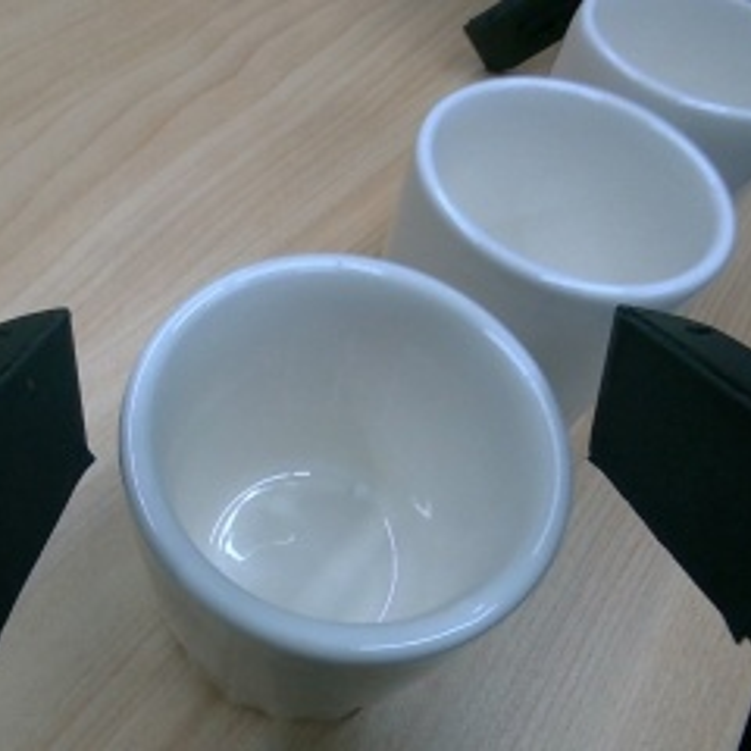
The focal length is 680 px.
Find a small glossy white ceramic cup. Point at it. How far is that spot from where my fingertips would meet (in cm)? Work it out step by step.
Where the fingertips would meet: pixel (330, 346), depth ≈ 10.8 cm
Small glossy white ceramic cup: pixel (342, 433), depth ≈ 14.3 cm
Ahead = object depth − fingertip depth = 14.3 − 10.8 = 3.5 cm
Right of the fingertips ≈ 0.4 cm
Down from the fingertips ≈ 1.7 cm
Straight-line distance = √(ahead² + right² + down²) = √(3.5² + 0.4² + 1.7²) = 3.9 cm
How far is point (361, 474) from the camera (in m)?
0.152
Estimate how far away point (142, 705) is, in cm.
13.5
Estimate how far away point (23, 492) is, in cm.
8.4
